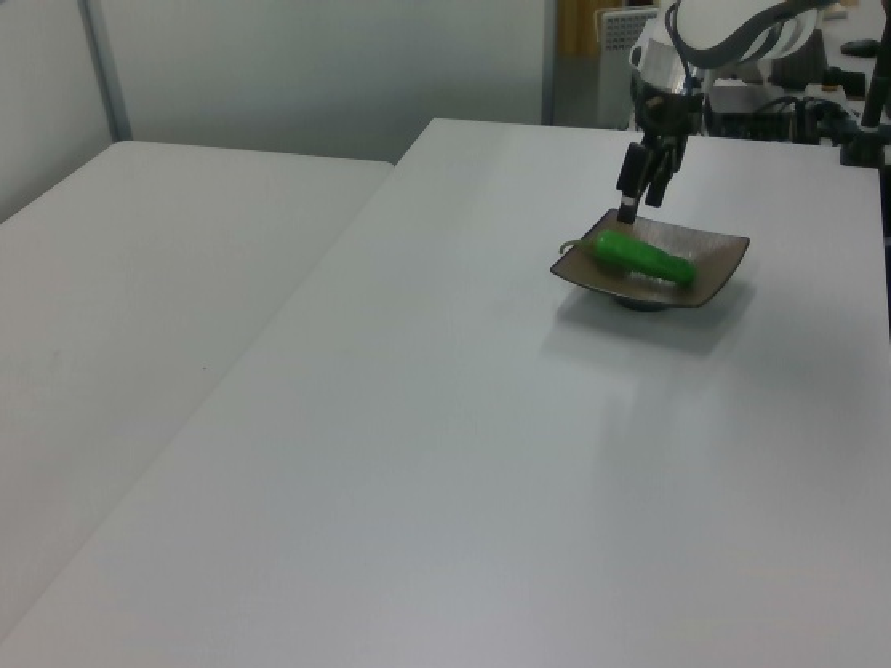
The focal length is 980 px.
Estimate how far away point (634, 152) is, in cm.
119.3
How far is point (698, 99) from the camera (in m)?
1.192
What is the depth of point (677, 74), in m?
1.156
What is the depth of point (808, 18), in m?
1.066
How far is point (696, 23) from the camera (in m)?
1.022
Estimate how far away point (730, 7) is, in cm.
99.8
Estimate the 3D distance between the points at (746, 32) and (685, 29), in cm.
6.4
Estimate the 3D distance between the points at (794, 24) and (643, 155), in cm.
21.5
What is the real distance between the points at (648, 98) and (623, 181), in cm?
10.4
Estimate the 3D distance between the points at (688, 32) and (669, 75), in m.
0.128
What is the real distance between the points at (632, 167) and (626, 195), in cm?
4.4
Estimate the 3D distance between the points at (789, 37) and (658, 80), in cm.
15.7
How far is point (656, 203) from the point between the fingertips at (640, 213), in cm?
4.4
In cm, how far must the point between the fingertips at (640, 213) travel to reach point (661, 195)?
4.7
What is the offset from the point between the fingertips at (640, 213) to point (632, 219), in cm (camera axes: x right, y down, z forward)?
-2.2, 1.6, -4.3
